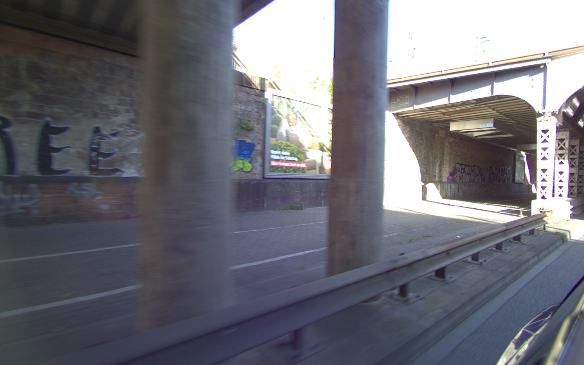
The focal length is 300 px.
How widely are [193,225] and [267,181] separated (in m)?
3.53

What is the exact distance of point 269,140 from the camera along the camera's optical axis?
33.0ft

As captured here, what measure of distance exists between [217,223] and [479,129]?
15214mm

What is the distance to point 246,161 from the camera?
971 centimetres

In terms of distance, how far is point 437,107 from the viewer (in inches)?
548

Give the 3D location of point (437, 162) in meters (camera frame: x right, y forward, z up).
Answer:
(9.08, 18.38, 0.95)

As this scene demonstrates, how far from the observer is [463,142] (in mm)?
21111

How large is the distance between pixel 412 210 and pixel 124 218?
9.50m

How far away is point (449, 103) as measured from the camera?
1343 cm

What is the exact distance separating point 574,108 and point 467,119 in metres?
4.30

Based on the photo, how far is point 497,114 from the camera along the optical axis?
15364 mm

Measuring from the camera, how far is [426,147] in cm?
1749

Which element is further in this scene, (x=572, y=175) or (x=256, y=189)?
(x=572, y=175)

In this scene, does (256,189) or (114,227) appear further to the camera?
(256,189)

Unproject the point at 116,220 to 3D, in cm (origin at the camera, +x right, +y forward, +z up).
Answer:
(-409, 717, -96)

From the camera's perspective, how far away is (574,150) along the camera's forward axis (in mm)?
14708

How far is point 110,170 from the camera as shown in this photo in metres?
7.21

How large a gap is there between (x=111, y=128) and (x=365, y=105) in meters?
6.45

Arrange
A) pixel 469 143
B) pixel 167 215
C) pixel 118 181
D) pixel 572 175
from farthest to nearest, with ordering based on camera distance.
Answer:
pixel 469 143, pixel 572 175, pixel 167 215, pixel 118 181

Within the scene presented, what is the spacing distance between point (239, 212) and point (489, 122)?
12.8 m

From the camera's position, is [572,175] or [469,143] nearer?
[572,175]

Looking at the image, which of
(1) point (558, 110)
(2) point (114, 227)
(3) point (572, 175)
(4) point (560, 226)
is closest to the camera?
(2) point (114, 227)

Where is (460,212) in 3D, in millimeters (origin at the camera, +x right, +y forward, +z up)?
(6428, 11240, -1203)
